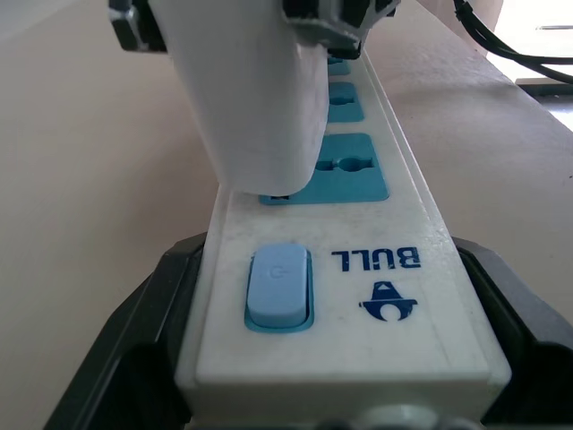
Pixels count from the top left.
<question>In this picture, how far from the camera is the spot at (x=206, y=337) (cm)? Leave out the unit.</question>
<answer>6.3</answer>
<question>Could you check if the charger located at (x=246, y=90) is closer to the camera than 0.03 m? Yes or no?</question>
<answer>No.</answer>
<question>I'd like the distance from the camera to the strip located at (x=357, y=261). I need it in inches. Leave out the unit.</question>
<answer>2.9</answer>
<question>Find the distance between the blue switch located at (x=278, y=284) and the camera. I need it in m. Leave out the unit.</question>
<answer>0.067</answer>
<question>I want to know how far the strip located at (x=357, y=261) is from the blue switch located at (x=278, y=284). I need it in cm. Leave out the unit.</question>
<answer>1.8</answer>
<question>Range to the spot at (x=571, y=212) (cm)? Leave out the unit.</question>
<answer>13.8</answer>
